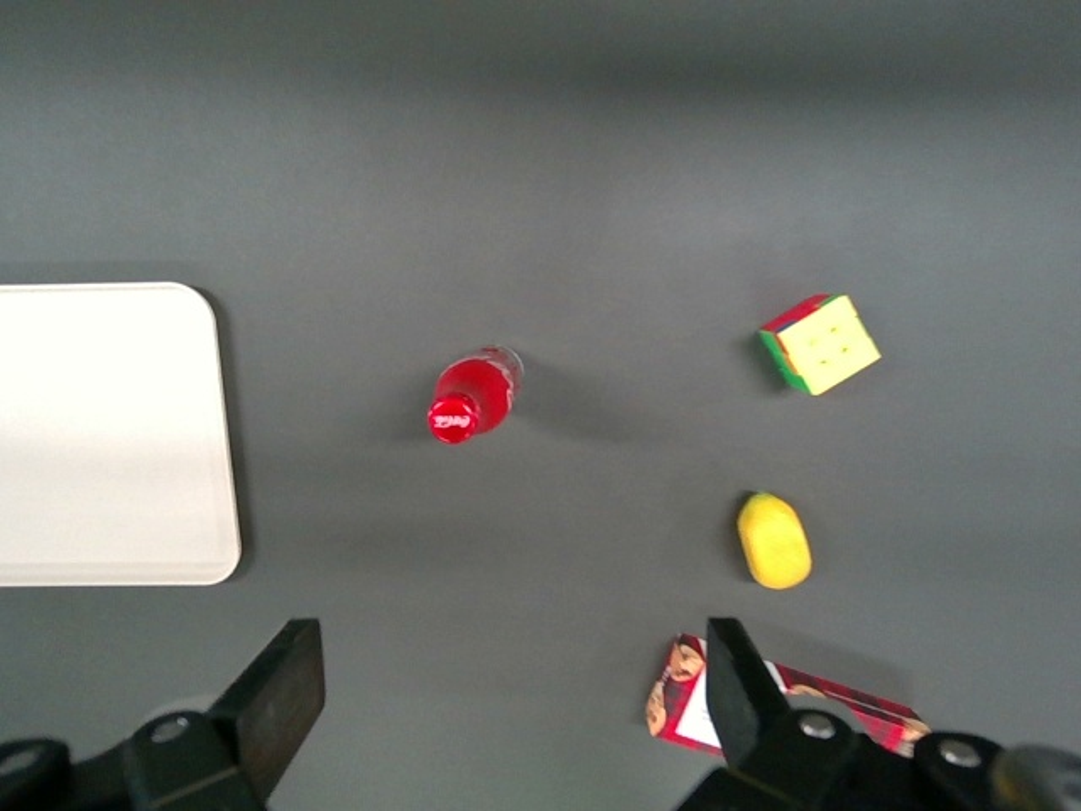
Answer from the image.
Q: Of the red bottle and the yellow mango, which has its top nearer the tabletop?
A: the yellow mango
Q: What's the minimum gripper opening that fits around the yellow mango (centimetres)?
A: about 4.8 centimetres
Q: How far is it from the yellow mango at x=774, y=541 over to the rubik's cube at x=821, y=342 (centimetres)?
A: about 16.3 centimetres
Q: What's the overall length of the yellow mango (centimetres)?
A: about 8.0 centimetres
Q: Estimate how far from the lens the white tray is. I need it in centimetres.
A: about 56.5 centimetres
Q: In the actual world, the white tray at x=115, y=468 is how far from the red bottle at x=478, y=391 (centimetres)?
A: about 37.8 centimetres
